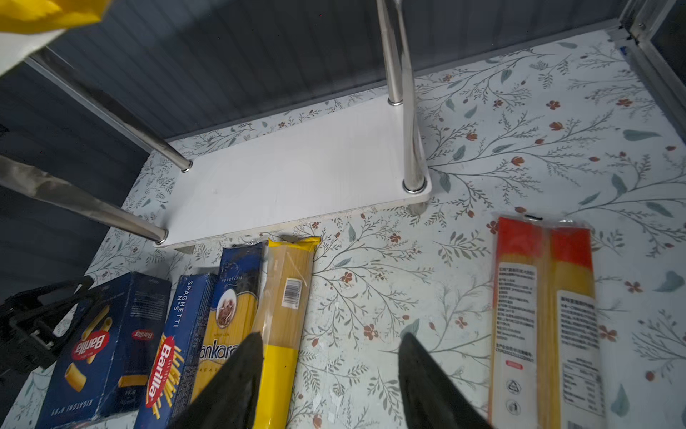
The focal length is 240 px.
How far do you have to raise or lower the gripper, in its own frame, to point straight at the flower-printed table sheet at <548, 134>?
Up: 2.2 cm
Along the gripper's pointing direction, how far is the fingertip plane from the barcode label at <294, 285>?
~20.5 cm
do i go right to grab the flower-printed table sheet at <548, 134>?
Yes
How far forward until the jaws are level with the flower-printed table sheet at <548, 134>?
~28.8 cm
left or right of the gripper, the barcode label at <294, 285>?
Left
